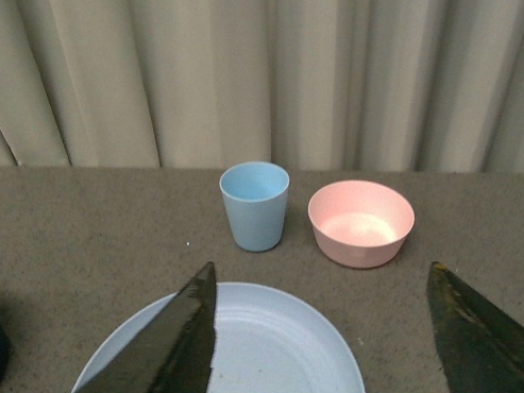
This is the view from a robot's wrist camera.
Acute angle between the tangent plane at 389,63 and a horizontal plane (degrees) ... 89
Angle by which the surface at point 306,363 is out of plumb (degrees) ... 76
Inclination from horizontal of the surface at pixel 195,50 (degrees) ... 89
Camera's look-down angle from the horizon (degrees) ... 35
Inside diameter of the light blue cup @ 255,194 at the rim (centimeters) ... 7
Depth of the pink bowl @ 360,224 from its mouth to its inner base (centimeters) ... 4
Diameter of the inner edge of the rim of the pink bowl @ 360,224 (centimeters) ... 11
